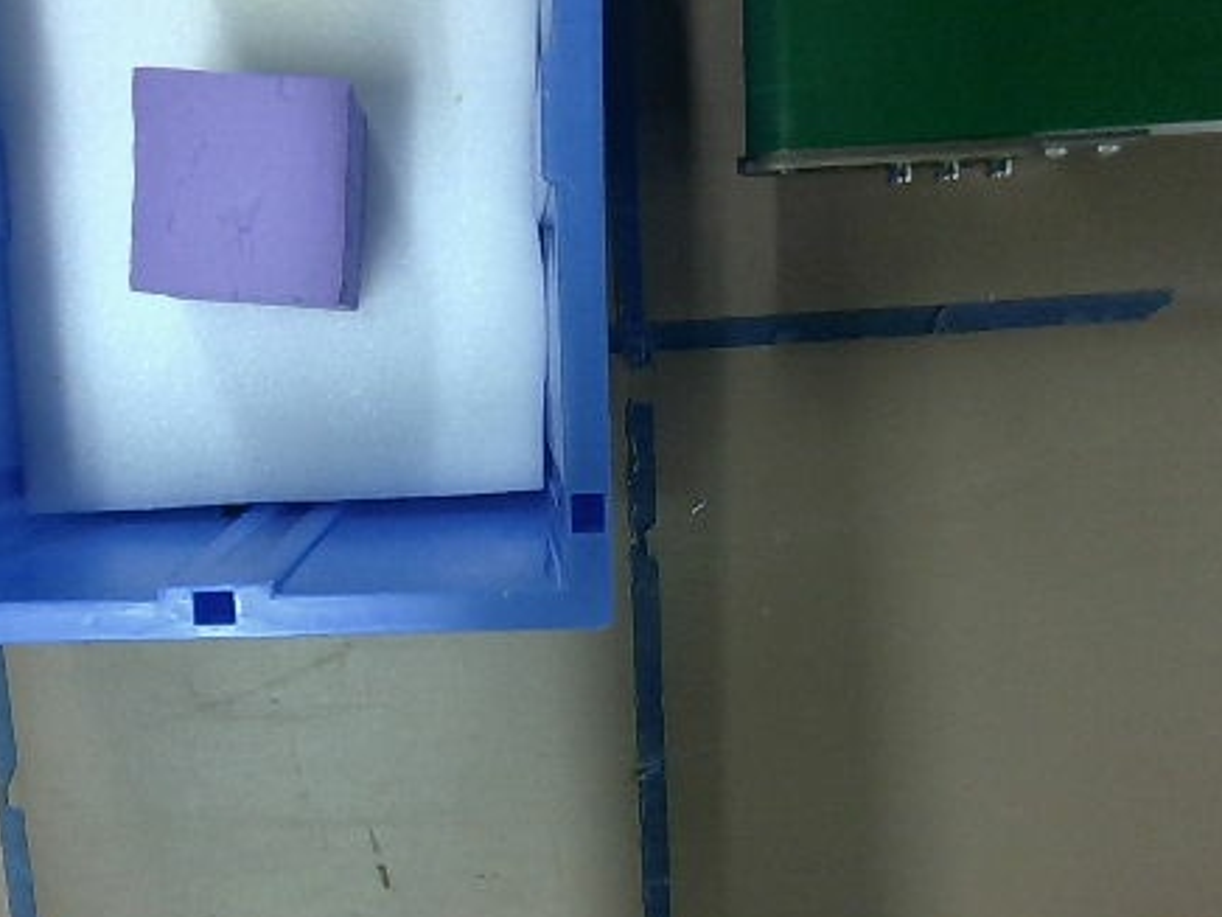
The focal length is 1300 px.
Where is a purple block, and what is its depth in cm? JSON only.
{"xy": [250, 161], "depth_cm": 35.8}
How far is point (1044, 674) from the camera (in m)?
0.471
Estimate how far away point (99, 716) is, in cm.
48.7
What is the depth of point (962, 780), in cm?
48.0
